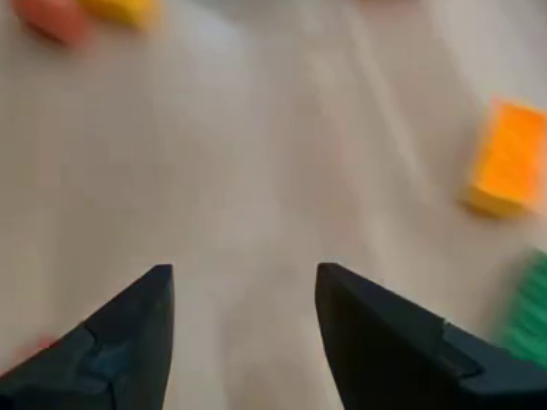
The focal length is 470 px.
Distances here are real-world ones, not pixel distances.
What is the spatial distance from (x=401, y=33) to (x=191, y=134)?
17.0 centimetres

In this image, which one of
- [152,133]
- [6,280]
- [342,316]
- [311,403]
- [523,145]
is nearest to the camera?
[342,316]

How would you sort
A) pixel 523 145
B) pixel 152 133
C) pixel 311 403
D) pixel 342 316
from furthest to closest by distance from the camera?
pixel 152 133
pixel 523 145
pixel 311 403
pixel 342 316

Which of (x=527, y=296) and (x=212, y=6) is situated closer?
(x=527, y=296)

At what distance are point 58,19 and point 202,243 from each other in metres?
0.204

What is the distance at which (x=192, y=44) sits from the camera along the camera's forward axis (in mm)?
352

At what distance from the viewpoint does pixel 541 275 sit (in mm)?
255

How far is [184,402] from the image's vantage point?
0.772 ft

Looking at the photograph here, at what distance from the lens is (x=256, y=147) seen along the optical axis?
0.309 m

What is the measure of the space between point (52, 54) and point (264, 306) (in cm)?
25.6

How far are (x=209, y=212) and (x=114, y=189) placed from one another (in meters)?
0.065

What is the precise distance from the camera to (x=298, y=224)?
0.933 feet

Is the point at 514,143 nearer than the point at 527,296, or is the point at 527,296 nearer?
the point at 527,296

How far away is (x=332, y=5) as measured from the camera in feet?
1.216

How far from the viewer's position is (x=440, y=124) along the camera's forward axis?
0.320 m

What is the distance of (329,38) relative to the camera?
35.5cm

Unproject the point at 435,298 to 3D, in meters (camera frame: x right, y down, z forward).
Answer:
(0.085, 0.050, 0.267)

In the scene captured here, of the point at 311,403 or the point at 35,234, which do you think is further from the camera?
the point at 35,234

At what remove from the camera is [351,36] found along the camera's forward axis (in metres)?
0.356

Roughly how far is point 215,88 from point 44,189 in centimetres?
13.8

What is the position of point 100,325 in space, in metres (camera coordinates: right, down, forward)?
(-0.028, 0.019, 0.071)

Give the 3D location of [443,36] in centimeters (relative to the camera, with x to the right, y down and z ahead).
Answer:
(11.8, -11.9, 35.6)

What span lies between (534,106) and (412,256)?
0.136m
